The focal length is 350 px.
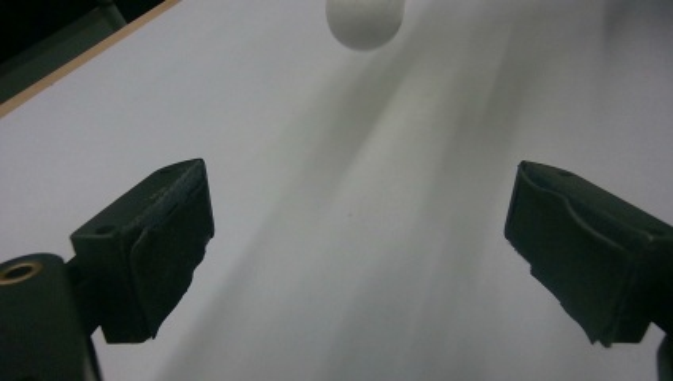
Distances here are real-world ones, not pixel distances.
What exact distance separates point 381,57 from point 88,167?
218 mm

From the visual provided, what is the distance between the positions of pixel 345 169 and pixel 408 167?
33mm

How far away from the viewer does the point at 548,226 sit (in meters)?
0.079

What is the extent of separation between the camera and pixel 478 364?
11.3 centimetres

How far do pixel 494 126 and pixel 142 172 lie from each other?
211mm

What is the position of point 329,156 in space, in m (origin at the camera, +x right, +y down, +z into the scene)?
(-0.004, -0.019, 0.192)

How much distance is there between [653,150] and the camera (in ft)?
0.504

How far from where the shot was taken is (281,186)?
7.26 inches

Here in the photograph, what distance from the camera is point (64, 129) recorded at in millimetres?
275

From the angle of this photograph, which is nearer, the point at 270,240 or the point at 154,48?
the point at 270,240

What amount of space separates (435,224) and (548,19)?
194mm

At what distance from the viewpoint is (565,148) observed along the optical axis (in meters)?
0.164

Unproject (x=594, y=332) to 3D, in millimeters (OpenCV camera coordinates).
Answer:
(52, 29, 69)

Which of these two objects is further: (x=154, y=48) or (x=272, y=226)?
(x=154, y=48)

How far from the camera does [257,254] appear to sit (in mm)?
159

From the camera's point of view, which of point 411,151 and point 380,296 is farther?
point 411,151

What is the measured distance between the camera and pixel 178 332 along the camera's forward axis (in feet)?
0.464
